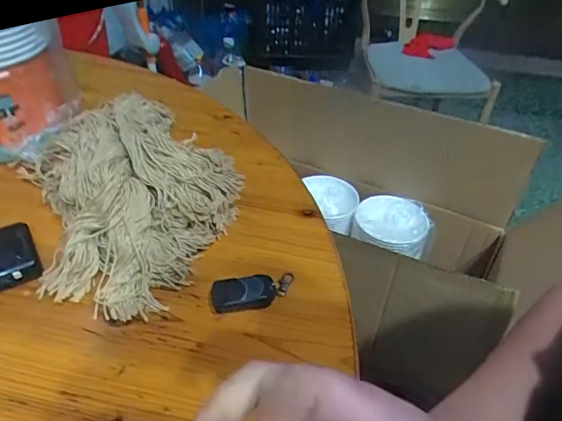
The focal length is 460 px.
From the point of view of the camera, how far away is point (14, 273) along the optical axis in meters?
0.464

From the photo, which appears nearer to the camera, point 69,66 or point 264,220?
point 264,220

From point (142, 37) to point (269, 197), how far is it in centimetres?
128.7

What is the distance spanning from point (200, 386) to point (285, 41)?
1670 millimetres

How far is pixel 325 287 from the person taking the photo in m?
0.492

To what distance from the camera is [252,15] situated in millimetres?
2025

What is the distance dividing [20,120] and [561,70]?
2.446 metres

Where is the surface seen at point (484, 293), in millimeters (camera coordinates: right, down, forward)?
(270, 110, 603)

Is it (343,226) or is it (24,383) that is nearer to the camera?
(24,383)

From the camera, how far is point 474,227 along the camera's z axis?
40.55 inches

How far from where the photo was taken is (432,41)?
5.022ft

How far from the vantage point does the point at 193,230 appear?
505 mm

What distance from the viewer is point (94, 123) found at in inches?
20.64

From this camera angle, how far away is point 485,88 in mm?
1569

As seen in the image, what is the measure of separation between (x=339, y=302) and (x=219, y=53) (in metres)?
1.862

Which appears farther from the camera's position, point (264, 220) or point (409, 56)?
point (409, 56)

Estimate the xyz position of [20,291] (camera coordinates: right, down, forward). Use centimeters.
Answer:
(-25.3, 7.9, 46.7)

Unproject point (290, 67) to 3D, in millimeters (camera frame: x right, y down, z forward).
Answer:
(40, -587, 1901)

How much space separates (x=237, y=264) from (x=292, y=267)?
6.0 centimetres

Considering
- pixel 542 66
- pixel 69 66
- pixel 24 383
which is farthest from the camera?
pixel 542 66

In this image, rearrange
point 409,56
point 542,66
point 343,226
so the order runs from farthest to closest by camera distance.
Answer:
point 542,66 > point 409,56 > point 343,226

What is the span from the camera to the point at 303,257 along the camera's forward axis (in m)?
0.527

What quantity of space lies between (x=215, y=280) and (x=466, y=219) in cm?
71.6
